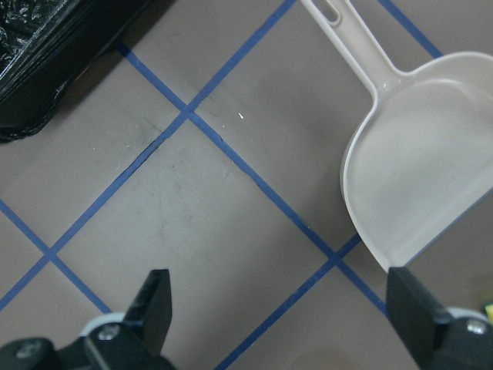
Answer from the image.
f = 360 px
[request] The dustpan handle seen at <347, 30> left of the gripper?
[reply] No
[request] Is the gripper going to be short of the dustpan handle seen at <347, 30> even after moving 0.45 metres in the direction it points?
[reply] No
